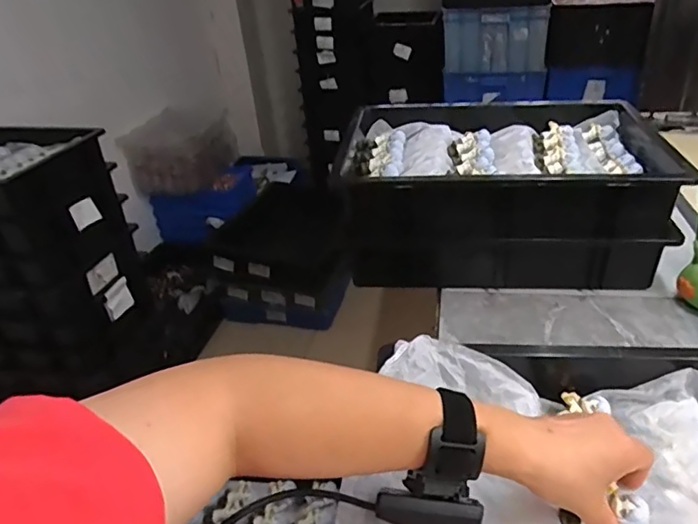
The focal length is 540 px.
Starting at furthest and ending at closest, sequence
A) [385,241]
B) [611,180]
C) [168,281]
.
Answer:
[168,281] > [385,241] > [611,180]

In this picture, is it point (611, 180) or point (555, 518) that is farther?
point (611, 180)

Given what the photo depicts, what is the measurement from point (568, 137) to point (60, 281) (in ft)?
4.098

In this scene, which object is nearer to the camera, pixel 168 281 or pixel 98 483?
pixel 98 483

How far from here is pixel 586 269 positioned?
0.666 m

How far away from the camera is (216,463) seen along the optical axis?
0.296 meters

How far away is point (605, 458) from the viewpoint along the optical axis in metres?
0.333

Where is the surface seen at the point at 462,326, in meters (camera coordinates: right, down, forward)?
(0.143, 0.082, 0.665)

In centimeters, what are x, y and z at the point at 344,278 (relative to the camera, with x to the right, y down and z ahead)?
(-1.1, 5.5, 183.6)

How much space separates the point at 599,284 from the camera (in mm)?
677

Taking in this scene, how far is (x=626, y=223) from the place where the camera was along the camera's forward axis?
2.014 ft

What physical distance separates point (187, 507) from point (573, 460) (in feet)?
0.745

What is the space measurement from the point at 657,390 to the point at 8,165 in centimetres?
169.9

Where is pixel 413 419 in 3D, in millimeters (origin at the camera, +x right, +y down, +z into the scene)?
(39, 93, 315)

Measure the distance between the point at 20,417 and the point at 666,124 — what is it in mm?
1264

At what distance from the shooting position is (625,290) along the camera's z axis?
0.673 metres

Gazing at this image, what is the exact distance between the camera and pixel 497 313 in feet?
2.205

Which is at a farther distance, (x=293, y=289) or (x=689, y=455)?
(x=293, y=289)

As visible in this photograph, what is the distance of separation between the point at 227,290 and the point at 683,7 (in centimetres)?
181.7

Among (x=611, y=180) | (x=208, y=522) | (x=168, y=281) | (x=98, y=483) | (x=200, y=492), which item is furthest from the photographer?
(x=168, y=281)

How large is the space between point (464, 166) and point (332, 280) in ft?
3.751

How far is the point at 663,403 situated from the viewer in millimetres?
450

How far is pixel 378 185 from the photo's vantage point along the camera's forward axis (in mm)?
635
